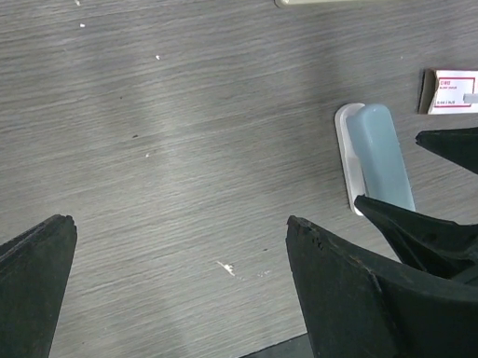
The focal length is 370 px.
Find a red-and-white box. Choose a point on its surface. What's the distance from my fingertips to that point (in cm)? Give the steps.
Where the fingertips would meet: pixel (178, 221), depth ≈ 14.9 cm
Red-and-white box: pixel (450, 90), depth ≈ 32.8 cm
Forward = object depth - fingertip depth = 32.8 - 14.9 = 17.9 cm
Right of the fingertips ≈ 24.2 cm
Down from the fingertips ≈ -9.6 cm
Straight-line distance = sqrt(forward^2 + right^2 + down^2) = sqrt(17.9^2 + 24.2^2 + (-9.6)^2) = 31.6 cm
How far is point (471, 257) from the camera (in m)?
0.18
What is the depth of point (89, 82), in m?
0.26
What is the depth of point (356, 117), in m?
0.29
